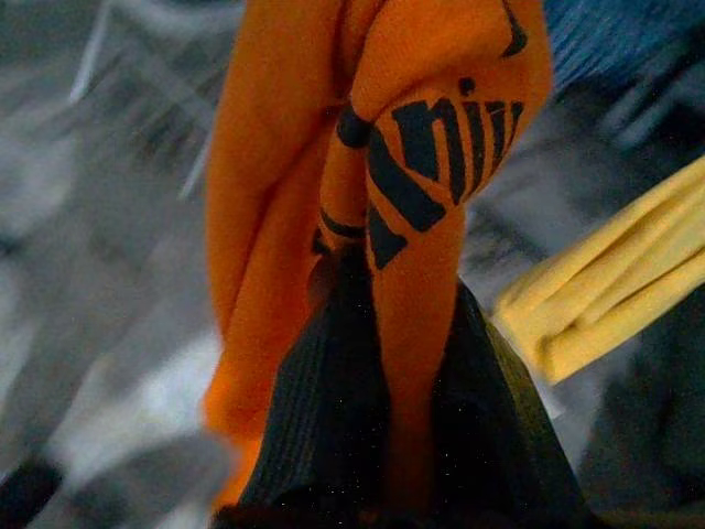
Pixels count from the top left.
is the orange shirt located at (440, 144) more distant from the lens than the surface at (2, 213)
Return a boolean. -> False
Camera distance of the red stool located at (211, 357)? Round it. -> Can't see any red stool
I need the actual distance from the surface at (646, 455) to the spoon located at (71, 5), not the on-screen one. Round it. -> Not in the image
